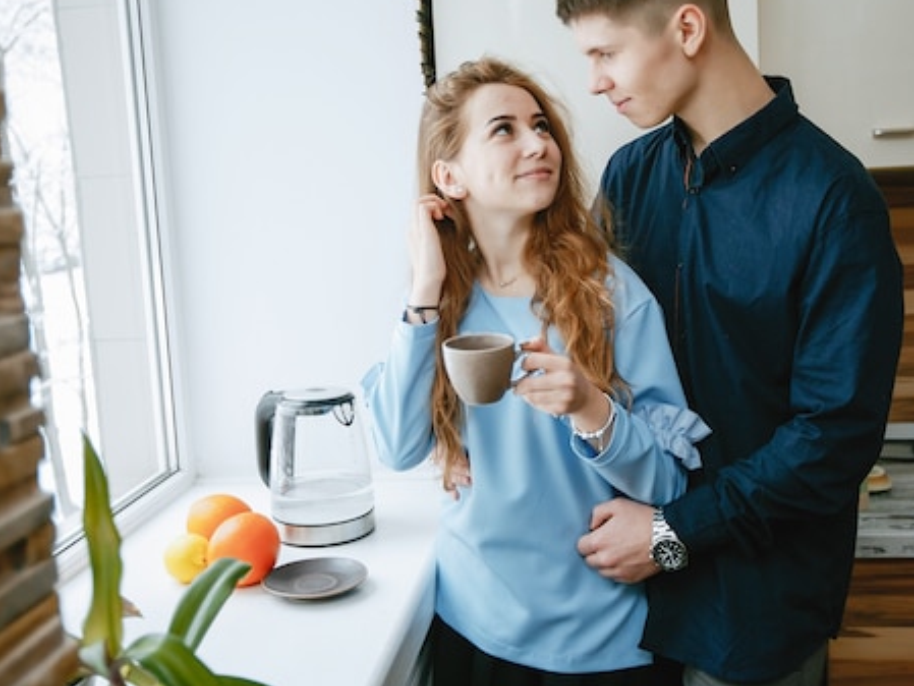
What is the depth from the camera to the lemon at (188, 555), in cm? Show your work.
Edge pixels: (186, 532), (186, 585)
Real size across the view ≈ 8.1 cm
Size in pixels = 585 − 532 = 53 px
Focal length ≈ 910 px
Depth = focal length × real size ÷ size in pixels = 910 × 8.1 ÷ 53 = 139.1 cm
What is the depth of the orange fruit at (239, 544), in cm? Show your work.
Edge pixels: (278, 532), (237, 585)
Real size across the view ≈ 10.2 cm
Size in pixels = √((278 − 237)² + (585 − 532)²) = 67 px
Depth = focal length × real size ÷ size in pixels = 910 × 10.2 ÷ 67 = 138.5 cm
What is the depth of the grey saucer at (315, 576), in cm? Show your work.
Edge pixels: (263, 584), (367, 574)
Real size across the view ≈ 15.8 cm
Size in pixels = √((367 − 263)² + (584 − 574)²) = 104 px
Depth = focal length × real size ÷ size in pixels = 910 × 15.8 ÷ 104 = 138.2 cm
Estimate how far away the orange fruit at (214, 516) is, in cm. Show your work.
Edge pixels: (186, 531), (238, 497)
Real size across the view ≈ 10.2 cm
Size in pixels = √((238 − 186)² + (531 − 497)²) = 62 px
Depth = focal length × real size ÷ size in pixels = 910 × 10.2 ÷ 62 = 149.7 cm
